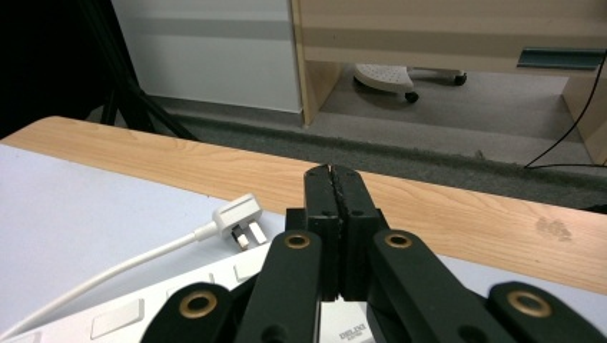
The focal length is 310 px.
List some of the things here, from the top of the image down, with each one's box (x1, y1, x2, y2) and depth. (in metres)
black tripod stand: [66, 0, 198, 140]; 1.359 m
wooden desk: [291, 0, 607, 163]; 1.043 m
white office chair base: [354, 64, 467, 103]; 1.597 m
wooden desk: [1, 117, 607, 294]; 0.249 m
white power plug: [195, 193, 266, 250]; 0.232 m
white power strip: [7, 244, 374, 343]; 0.185 m

